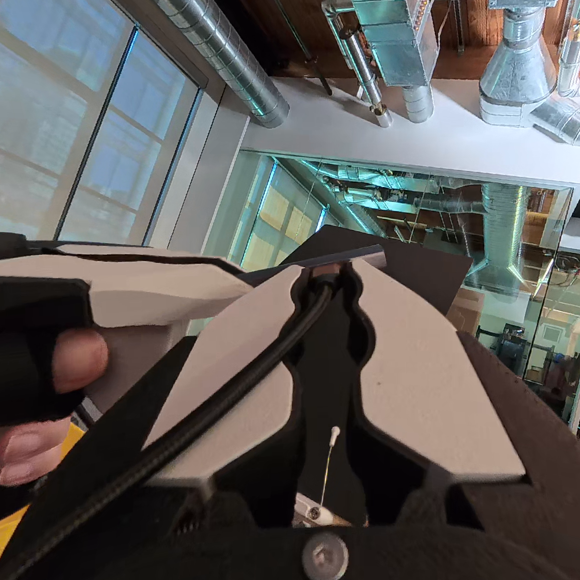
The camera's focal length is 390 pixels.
The estimated distance from the spot at column 463, row 313 to the orange USB-C plug at column 324, row 269 is 3.23 metres.
The orange USB-C plug at column 324, row 269 lies at roughly 0.13 metres from the camera.
A string stretched from the spot at column 377, row 468 to the spot at column 321, row 147 would measure 3.59 metres.
Between the spot at column 463, row 313 and the spot at column 377, row 468, the one that comes first in depth is the spot at column 377, row 468.
Depth comparison of the spot at column 162, row 478 and the spot at column 556, row 199: the farther is the spot at column 556, row 199.
In camera coordinates, the spot at column 198, row 159 has a depth of 3.89 metres.
The picture puts the spot at column 11, row 65 at a depth of 2.64 metres.
Taking depth into account, the spot at column 162, row 478 and the spot at column 198, row 159 are 4.12 metres apart.
